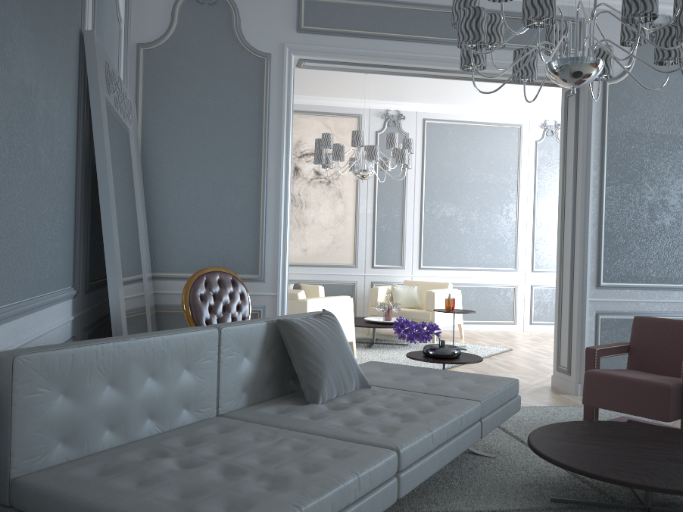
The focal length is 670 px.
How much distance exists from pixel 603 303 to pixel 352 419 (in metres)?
2.95

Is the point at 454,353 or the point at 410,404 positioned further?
the point at 454,353

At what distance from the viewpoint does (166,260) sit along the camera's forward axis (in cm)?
413

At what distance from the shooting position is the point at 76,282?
264cm

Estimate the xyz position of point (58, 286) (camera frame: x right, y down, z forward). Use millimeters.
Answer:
(-1005, 109, 2365)

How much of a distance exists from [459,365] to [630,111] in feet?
7.89

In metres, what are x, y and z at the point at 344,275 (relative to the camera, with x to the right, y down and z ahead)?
(0.04, 0.23, 8.05)

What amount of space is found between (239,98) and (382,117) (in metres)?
4.12

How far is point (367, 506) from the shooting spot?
5.98ft

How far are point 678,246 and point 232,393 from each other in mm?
3684

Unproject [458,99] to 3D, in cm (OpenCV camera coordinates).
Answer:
(136, -182, 786)

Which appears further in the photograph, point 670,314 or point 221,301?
point 670,314

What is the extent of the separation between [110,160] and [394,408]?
61.0 inches

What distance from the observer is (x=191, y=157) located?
4.15 m

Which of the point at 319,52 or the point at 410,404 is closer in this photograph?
the point at 410,404

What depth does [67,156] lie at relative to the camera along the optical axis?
2451 millimetres

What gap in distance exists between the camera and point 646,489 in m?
2.15

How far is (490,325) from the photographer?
8404 mm

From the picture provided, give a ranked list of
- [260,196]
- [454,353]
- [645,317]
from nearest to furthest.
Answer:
[454,353], [645,317], [260,196]

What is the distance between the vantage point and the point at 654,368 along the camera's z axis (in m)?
3.74

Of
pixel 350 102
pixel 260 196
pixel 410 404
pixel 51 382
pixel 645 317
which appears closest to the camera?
pixel 51 382

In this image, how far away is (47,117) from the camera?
214 centimetres

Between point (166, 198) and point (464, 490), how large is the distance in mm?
2481
